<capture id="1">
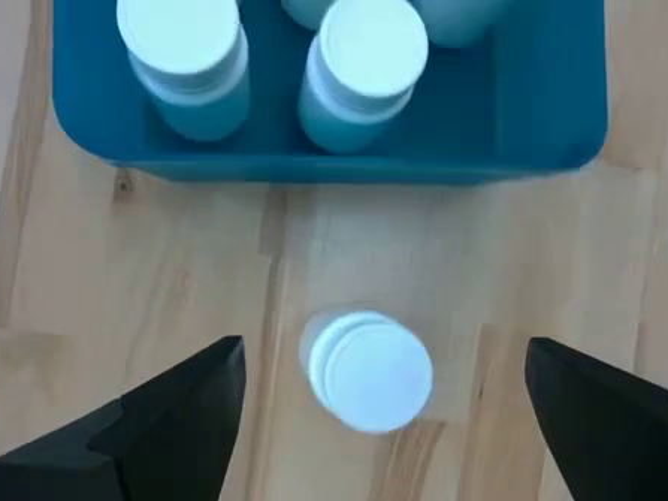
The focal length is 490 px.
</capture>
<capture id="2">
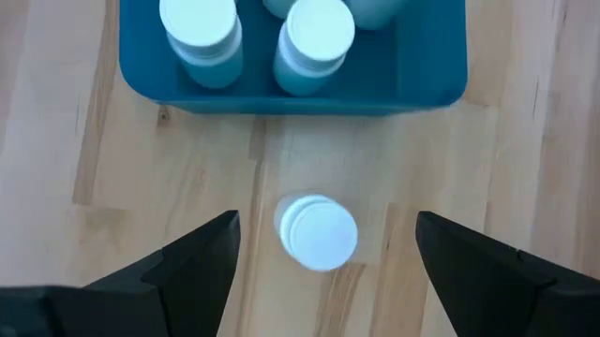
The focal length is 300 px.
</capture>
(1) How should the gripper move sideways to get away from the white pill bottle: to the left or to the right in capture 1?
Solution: Right
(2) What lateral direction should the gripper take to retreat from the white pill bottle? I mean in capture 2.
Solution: Right
